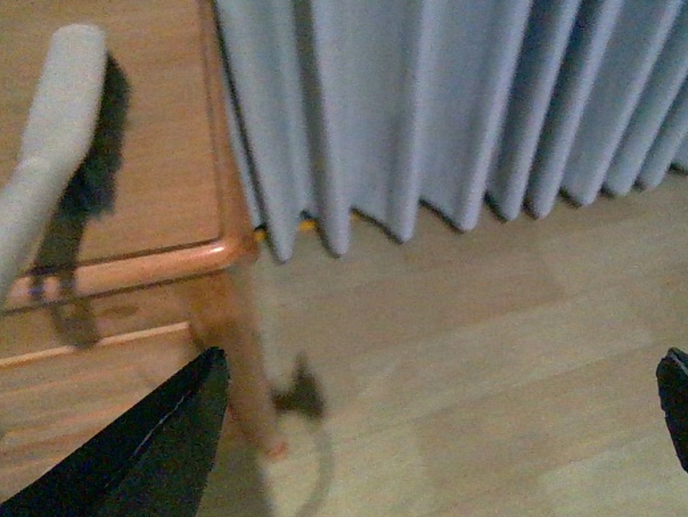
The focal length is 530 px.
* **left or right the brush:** left
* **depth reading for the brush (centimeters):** 32.2
